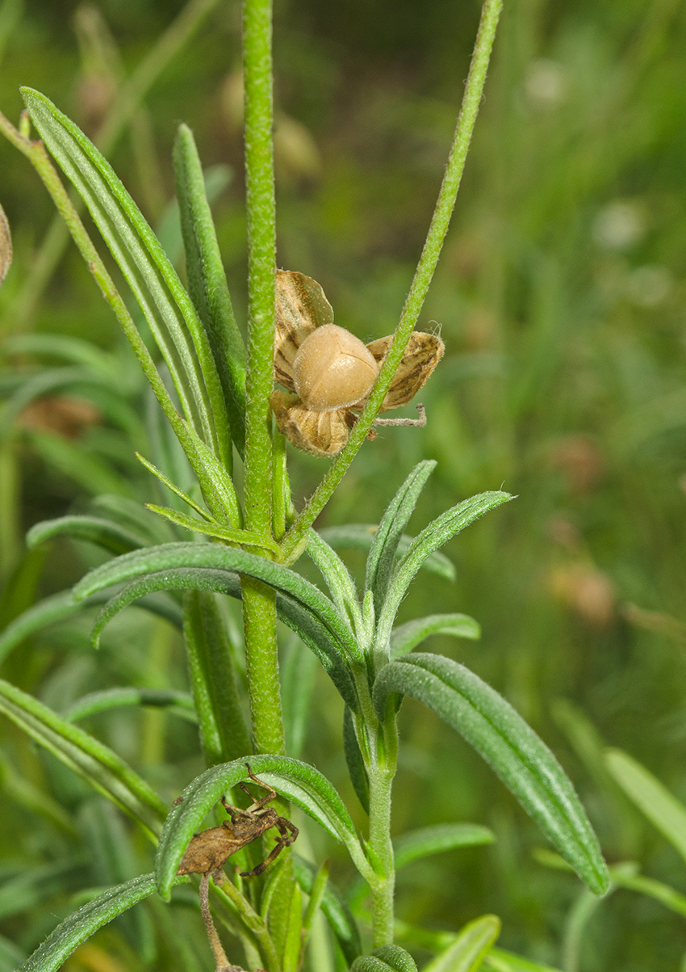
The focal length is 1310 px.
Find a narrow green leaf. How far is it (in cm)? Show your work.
Location: (140, 268)
Endpoints: (27, 87), (228, 449)
Span in the image = sqrt((228 - 27)^2 + (449 - 87)^2) = 414 px
True span: about 3.1 cm
Distance = focal length * true span / span in the image = 1310 * 3.1 / 414 = 9.8 cm
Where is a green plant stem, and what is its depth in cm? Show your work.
Location: (382, 832)
Endpoints: (378, 947), (390, 716)
Span in the image = sqrt((390 - 378)^2 + (947 - 716)^2) = 231 px
True span: about 1.8 cm
Distance = focal length * true span / span in the image = 1310 * 1.8 / 231 = 10.2 cm
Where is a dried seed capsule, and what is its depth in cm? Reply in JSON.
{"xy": [332, 369], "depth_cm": 9.6}
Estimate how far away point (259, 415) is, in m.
0.092
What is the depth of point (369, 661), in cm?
10.2
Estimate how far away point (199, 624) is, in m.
0.112
